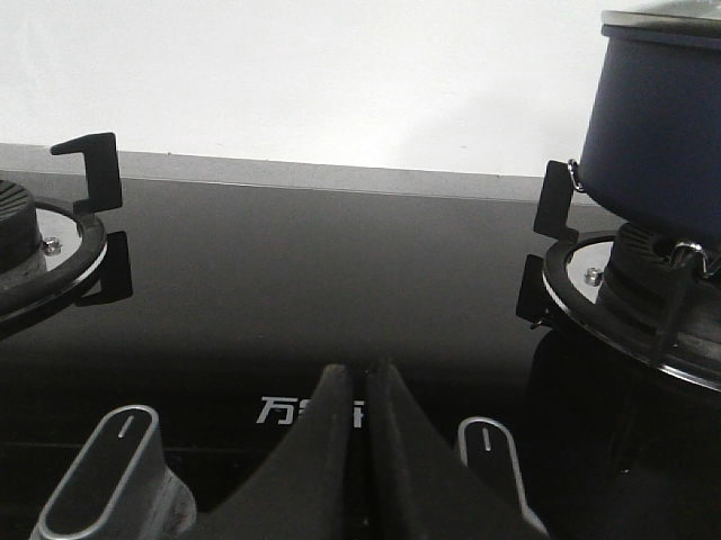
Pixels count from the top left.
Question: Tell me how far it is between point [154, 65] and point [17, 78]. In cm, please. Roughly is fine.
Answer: 13 centimeters

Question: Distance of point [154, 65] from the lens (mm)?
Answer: 511 millimeters

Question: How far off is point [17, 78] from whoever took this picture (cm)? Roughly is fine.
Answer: 51 centimeters

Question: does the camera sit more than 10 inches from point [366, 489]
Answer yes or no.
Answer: no

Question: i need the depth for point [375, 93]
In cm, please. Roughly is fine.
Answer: 53 centimeters

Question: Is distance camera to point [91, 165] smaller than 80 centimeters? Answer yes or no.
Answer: yes

